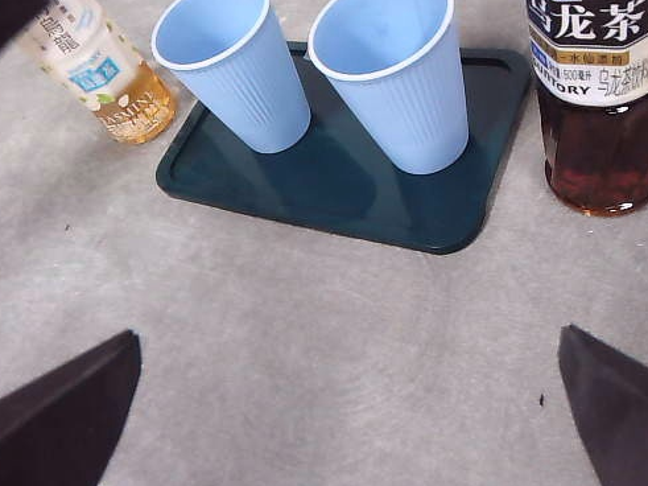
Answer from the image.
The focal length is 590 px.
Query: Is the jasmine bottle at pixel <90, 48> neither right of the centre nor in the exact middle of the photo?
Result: yes
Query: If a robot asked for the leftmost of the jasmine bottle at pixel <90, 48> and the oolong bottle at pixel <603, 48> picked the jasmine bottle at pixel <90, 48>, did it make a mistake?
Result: no
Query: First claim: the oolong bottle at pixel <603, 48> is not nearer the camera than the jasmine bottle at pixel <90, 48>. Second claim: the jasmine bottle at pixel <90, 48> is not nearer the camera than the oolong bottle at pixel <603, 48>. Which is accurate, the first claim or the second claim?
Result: the second claim
